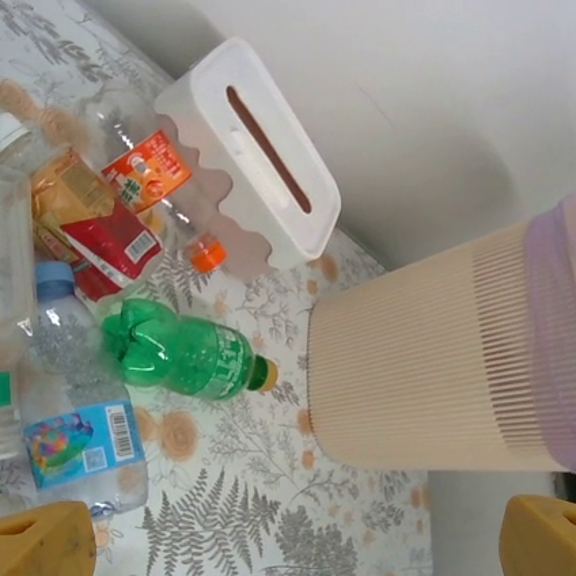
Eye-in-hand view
[request] Is the gripper more to the left than the green bottle near column 193, row 356 is?
[reply] no
[request] Give the end-effector-frame move to the smooth matt white plastic cap near column 3, row 129, all three parts. A rough figure will do.
[reply] left 18 cm, then up 4 cm, then forward 28 cm
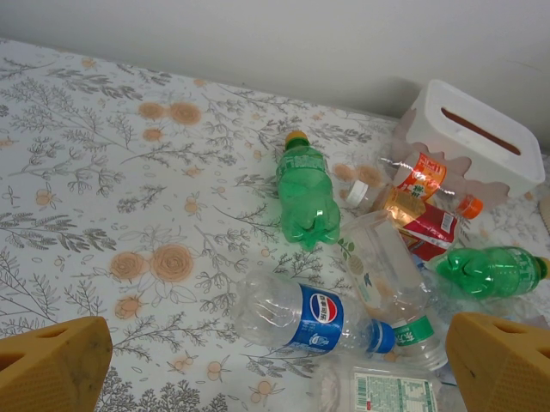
[request] Is the gripper more to the left than the blue label near column 320, row 330 is?
[reply] yes
